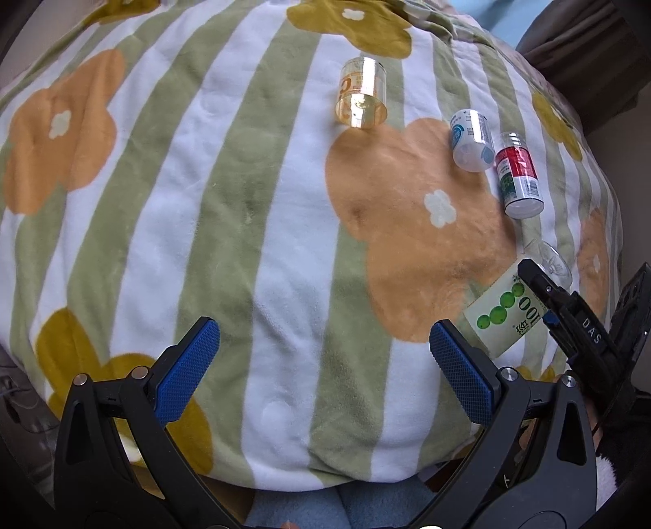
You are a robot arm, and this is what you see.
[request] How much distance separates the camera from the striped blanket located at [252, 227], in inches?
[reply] 9.2 in, roughly.
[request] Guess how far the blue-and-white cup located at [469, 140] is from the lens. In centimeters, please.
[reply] Close to 26.1 cm.
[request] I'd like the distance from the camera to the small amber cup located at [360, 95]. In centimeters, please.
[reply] 23.3 cm, roughly.
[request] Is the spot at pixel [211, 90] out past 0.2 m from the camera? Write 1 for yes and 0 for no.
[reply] 1
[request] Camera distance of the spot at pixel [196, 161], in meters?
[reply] Maybe 0.237 m.
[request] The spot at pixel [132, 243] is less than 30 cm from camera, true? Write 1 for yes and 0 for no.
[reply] 1
